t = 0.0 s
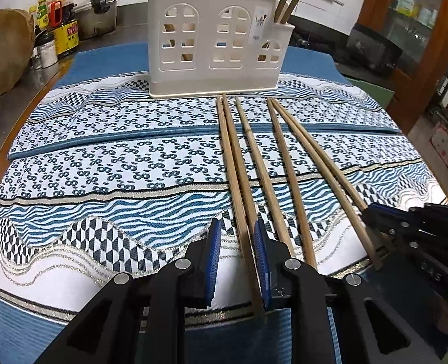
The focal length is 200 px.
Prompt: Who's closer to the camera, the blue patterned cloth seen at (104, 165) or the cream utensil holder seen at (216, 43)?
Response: The blue patterned cloth.

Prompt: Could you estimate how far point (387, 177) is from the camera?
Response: About 0.198 metres.

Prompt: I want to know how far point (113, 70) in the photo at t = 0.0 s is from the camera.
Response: About 0.284 metres.

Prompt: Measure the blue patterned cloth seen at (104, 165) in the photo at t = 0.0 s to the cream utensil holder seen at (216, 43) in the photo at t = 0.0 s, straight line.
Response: About 0.180 metres.

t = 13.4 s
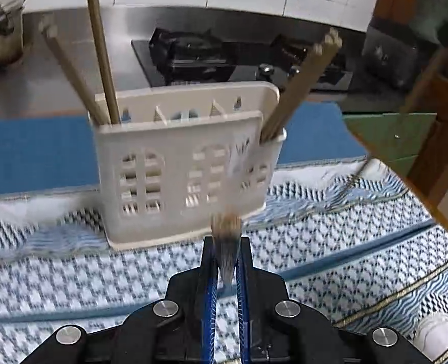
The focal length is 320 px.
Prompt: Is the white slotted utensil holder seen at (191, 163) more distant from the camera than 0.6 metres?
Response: No.

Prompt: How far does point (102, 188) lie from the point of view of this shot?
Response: About 0.267 metres.

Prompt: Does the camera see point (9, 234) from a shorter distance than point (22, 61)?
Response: Yes.

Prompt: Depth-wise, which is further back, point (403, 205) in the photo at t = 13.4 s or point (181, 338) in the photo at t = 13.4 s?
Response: Point (403, 205) in the photo at t = 13.4 s.

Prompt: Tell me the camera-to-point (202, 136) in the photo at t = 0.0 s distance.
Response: About 0.202 metres.

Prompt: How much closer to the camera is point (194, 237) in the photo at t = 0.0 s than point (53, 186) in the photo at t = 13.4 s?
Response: 0.220 metres.

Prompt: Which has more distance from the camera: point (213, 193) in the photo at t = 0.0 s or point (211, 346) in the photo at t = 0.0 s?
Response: Point (213, 193) in the photo at t = 0.0 s.

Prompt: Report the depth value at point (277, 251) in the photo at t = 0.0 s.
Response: About 0.089 metres.

